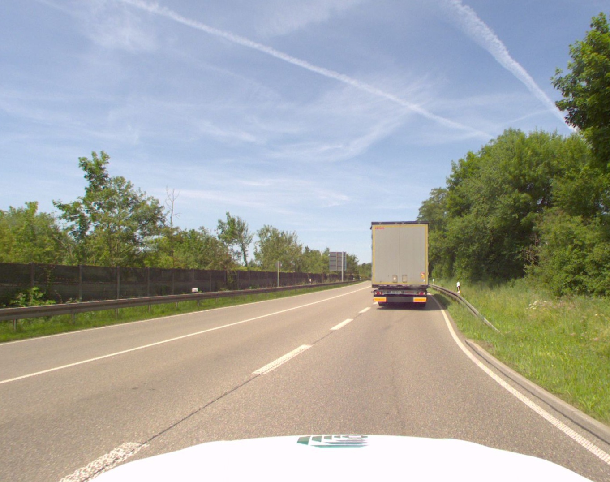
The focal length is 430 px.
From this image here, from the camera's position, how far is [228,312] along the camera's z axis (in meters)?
19.5

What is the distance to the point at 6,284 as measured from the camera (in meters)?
13.4

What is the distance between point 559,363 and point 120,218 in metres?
21.5

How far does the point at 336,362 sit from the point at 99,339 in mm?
7198

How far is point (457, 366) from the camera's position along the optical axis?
736cm

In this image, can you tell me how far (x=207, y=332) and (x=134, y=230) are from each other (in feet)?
35.3

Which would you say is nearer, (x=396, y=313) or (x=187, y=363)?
(x=187, y=363)

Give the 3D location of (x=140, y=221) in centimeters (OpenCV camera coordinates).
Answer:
(-823, -93, 2251)

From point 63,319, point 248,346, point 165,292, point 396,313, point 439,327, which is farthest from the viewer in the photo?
point 165,292

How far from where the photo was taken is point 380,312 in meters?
18.3

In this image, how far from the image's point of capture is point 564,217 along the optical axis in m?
23.5

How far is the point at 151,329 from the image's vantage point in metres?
13.5

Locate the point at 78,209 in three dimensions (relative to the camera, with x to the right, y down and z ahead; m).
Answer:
(-13.61, -1.79, 27.12)

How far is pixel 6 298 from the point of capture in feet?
43.7

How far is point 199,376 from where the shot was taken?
6.60 meters

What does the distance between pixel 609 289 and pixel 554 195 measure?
34.7ft

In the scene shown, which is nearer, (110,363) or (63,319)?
(110,363)

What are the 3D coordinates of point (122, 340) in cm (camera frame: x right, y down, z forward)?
(-464, 251, 1117)

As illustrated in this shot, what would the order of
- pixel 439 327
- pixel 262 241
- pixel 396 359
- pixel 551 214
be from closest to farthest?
pixel 396 359 < pixel 439 327 < pixel 551 214 < pixel 262 241

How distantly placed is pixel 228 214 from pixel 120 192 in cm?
2428

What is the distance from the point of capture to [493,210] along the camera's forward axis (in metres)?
30.0

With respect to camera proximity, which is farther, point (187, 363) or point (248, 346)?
point (248, 346)

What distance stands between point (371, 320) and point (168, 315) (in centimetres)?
849
